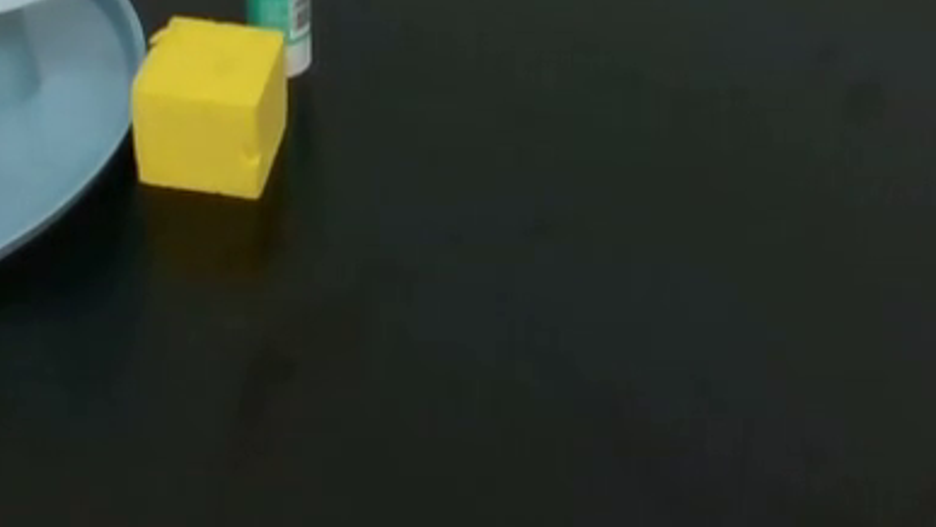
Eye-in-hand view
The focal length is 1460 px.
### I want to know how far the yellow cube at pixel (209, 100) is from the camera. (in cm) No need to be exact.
Around 34 centimeters.

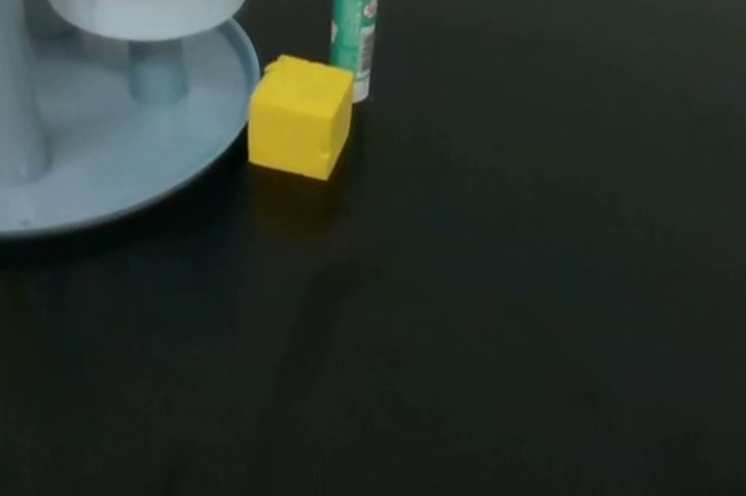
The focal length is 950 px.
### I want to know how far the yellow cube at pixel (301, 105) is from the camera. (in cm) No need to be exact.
Around 34 centimeters.

